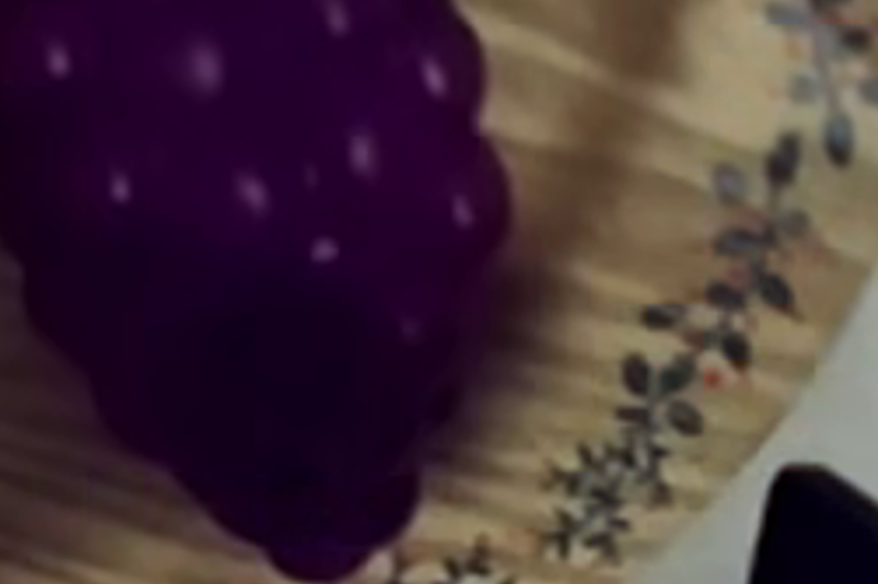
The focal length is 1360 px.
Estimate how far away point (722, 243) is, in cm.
21.8
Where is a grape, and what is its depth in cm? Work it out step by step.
Location: (239, 173)
Opposite edges: (27, 302), (477, 109)
Size in pixels = sqrt((477 - 27)^2 + (302 - 109)^2) = 490 px
True size ≈ 6.3 cm
Depth = focal length * true size / size in pixels = 1360 * 6.3 / 490 = 17.5 cm
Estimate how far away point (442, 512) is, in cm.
22.6
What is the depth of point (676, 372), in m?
0.222
